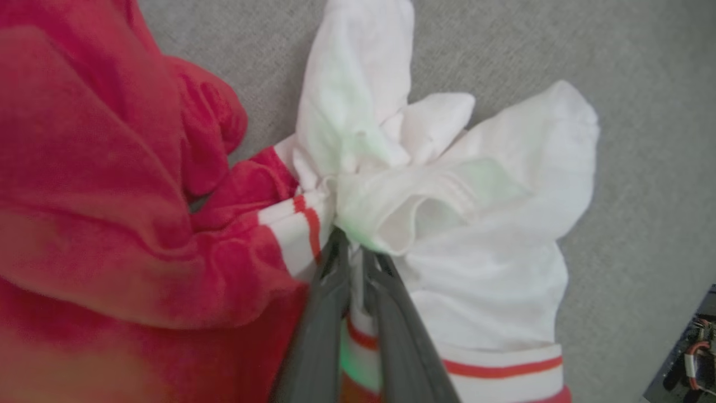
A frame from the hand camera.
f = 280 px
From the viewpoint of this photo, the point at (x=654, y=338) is 0.117 metres away.
